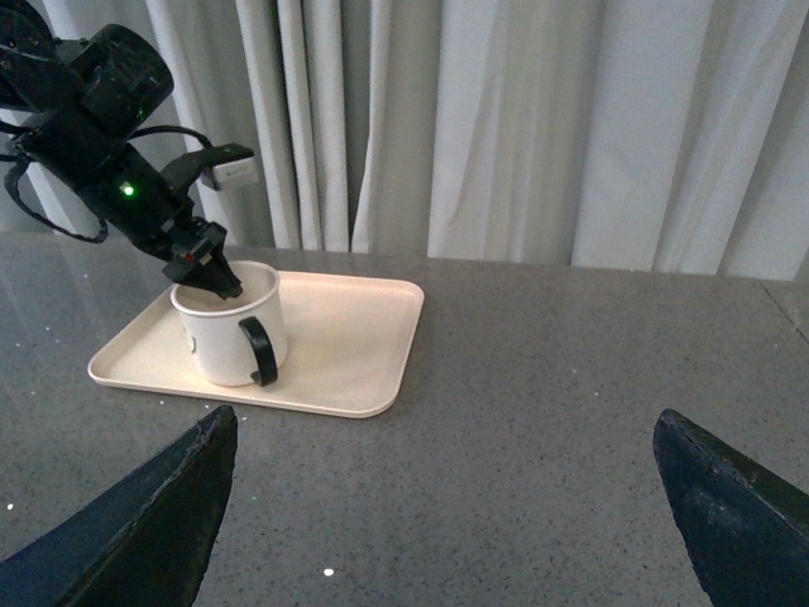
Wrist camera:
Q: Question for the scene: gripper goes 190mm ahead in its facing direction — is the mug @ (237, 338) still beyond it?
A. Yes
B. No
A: A
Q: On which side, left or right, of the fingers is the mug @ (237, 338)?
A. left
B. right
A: A
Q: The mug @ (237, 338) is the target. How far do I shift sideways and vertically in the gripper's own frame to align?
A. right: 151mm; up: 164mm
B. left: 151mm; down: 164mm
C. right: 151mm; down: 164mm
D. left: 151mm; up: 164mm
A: B
